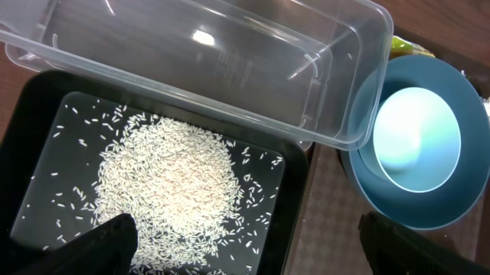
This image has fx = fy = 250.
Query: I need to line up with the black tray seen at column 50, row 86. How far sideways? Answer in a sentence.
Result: With respect to the gripper tips, the lateral displacement of the black tray seen at column 50, row 86 is 187 millimetres left.
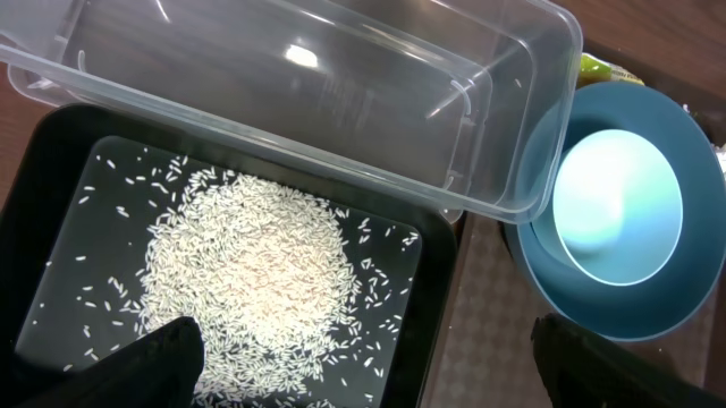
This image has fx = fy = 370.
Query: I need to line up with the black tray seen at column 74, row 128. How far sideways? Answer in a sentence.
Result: With respect to the gripper tips, the lateral displacement of the black tray seen at column 74, row 128 is 187 millimetres left.
